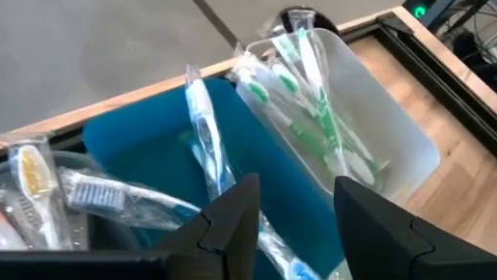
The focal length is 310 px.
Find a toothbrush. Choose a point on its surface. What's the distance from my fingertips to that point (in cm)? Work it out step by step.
Where the fingertips would meet: at (298, 194), depth ≈ 11.0 cm
Toothbrush: at (98, 195), depth ≈ 17.6 cm
Forward = object depth - fingertip depth = 17.6 - 11.0 = 6.6 cm
Right of the fingertips ≈ -10.7 cm
Down from the fingertips ≈ 1.3 cm
Total distance = sqrt(forward^2 + right^2 + down^2) = sqrt(6.6^2 + (-10.7)^2 + 1.3^2) = 12.6 cm
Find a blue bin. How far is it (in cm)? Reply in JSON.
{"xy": [139, 150], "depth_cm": 27.8}
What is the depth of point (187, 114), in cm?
29.5
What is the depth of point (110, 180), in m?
0.183
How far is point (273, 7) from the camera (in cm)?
204.3
